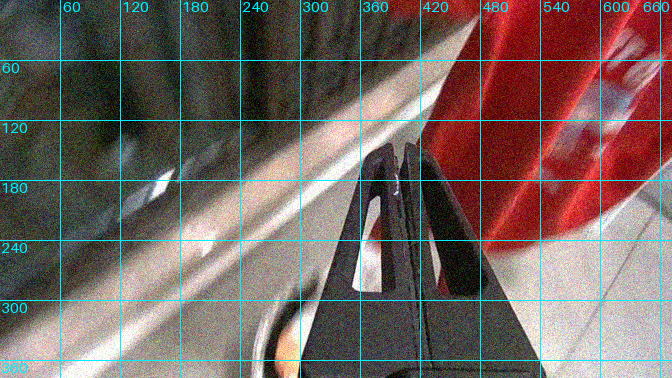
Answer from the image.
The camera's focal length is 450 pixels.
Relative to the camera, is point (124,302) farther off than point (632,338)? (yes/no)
No.
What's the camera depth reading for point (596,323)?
1.32 m.
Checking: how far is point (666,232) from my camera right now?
1.52 m.
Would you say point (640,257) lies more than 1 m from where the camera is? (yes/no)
Yes.
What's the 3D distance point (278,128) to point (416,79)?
0.47 m.
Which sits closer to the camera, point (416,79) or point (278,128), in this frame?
Point (278,128).
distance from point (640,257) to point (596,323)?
0.32 m.
